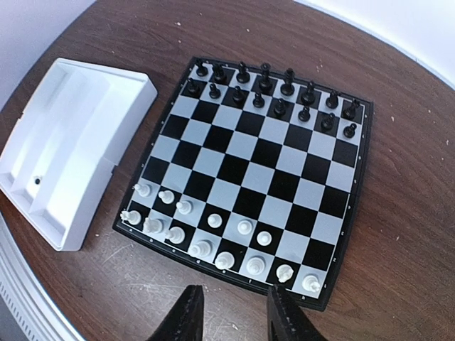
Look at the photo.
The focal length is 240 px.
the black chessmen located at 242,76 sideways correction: Right: 0.5 in
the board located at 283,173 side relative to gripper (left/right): Right
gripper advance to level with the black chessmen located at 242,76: 10.9 in
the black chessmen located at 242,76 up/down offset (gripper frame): Up: 3.0 in
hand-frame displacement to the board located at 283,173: Right: 2.3 in, then down: 1.2 in, then forward: 7.5 in
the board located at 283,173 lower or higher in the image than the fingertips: Higher
